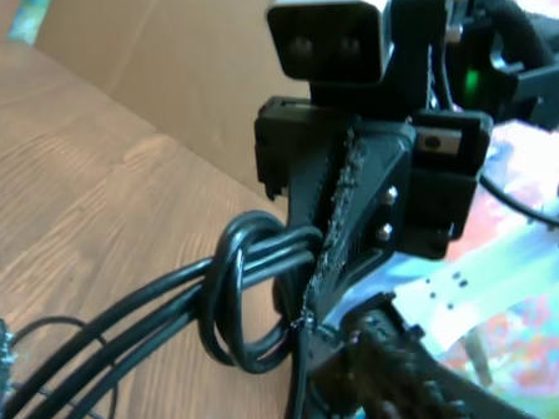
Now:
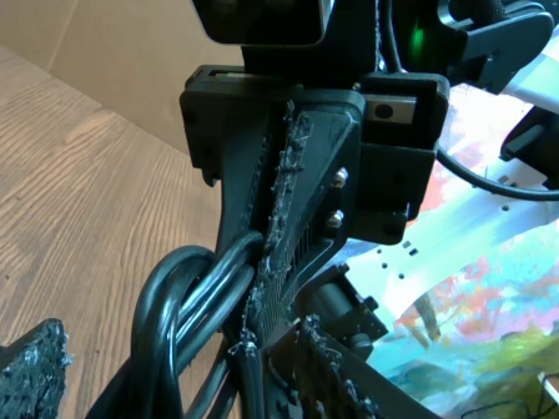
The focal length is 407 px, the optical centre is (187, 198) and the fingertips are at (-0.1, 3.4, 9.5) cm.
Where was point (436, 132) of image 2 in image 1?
[478, 162]
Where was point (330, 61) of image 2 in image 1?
[386, 98]
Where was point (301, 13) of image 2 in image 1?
[364, 58]
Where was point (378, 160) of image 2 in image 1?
[426, 184]
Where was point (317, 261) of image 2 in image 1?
[367, 266]
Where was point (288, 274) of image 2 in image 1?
[342, 272]
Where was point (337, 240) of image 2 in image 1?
[385, 250]
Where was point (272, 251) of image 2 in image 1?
[330, 248]
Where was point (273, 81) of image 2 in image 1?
[336, 112]
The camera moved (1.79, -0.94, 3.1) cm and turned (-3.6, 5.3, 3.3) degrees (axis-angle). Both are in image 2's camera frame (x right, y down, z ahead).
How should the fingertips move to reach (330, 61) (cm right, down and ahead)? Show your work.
In image 1: (386, 98)
Lens distortion: small, but the shift is too small to rely on once the turn is undone
Depth ≈ 15.0 cm
Right of the camera = (x − centre x) × depth / focal length = (330 − 187) × 15.0 / 407 = 5.3 cm
Down from the camera = (y − centre y) × depth / focal length = (61 − 198) × 15.0 / 407 = -5.0 cm
Offset = (right, down, depth) − fingertips = (5.3, -5.0, 15.0) − (-0.1, 3.4, 9.5) = (5.4, -8.4, 5.5) cm
If I closed now, would that point be between the fingertips? no
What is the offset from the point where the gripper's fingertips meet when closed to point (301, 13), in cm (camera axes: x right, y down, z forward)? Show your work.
In image 1: (364, 58)
Lens distortion: small, but the shift is too small to rely on once the turn is undone
Depth ≈ 12.1 cm
Right of the camera = (x − centre x) × depth / focal length = (301 − 187) × 12.1 / 407 = 3.4 cm
Down from the camera = (y − centre y) × depth / focal length = (13 − 198) × 12.1 / 407 = -5.5 cm
Offset = (right, down, depth) − fingertips = (3.4, -5.5, 12.1) − (-0.1, 3.4, 9.5) = (3.5, -8.9, 2.6) cm
If I closed now, would that point be between the fingertips? no
